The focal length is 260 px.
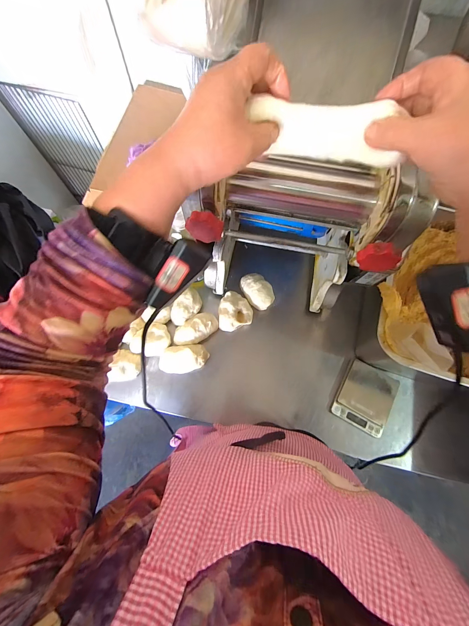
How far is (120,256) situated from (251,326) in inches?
17.07

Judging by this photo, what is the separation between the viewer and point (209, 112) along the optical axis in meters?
0.189

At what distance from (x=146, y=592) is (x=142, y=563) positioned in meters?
0.016

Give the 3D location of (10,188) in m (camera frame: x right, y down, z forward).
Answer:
(-0.688, -0.382, 0.795)

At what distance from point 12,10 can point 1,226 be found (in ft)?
1.732

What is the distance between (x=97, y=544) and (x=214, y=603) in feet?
0.301

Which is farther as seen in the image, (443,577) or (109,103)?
(109,103)

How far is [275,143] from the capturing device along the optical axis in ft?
0.819

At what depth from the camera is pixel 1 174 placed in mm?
922

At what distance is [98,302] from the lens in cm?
20.0

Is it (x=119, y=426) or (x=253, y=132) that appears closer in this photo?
(x=253, y=132)

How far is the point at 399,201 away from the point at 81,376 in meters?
0.353

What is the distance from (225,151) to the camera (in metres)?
0.202

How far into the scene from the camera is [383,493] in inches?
48.66

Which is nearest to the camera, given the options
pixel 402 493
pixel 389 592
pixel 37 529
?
pixel 37 529

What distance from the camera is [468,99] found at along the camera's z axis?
0.591 feet

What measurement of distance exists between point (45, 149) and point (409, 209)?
1.298 m

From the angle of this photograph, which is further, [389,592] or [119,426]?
[119,426]

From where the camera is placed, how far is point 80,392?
0.208 meters

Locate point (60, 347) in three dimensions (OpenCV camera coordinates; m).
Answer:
(-0.131, 0.026, 0.195)

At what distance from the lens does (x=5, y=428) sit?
165 millimetres

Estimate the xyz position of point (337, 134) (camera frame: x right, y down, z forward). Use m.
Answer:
(0.096, -0.165, 0.240)

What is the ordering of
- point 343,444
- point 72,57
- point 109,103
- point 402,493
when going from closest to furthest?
point 343,444 → point 72,57 → point 109,103 → point 402,493
